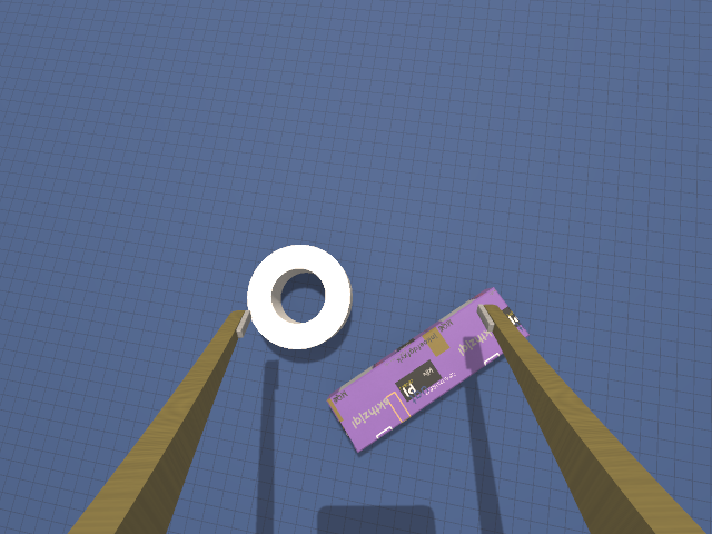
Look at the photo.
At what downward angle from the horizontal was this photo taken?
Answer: ~81 deg
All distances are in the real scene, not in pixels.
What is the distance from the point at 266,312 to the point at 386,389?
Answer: ~81 millimeters
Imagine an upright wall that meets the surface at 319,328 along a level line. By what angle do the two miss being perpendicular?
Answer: ~0 deg
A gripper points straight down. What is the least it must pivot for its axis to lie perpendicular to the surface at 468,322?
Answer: ~0 deg
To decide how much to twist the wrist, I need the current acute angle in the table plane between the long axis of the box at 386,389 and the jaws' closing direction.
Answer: ~32 deg
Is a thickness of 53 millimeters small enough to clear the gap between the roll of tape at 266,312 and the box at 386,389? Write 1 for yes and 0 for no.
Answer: 0
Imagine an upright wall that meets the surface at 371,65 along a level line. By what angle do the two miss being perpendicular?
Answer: ~0 deg
